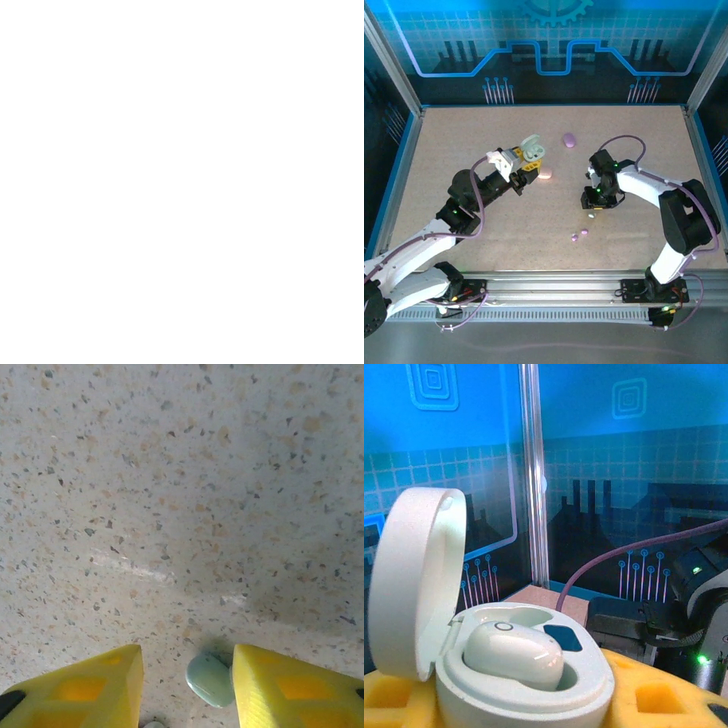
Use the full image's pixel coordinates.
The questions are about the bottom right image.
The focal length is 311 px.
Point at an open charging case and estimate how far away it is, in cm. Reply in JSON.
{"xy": [518, 714], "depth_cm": 5.9}
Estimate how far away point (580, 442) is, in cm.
76.3
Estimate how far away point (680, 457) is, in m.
0.630
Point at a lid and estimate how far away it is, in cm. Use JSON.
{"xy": [415, 579], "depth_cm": 6.1}
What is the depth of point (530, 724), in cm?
5.8
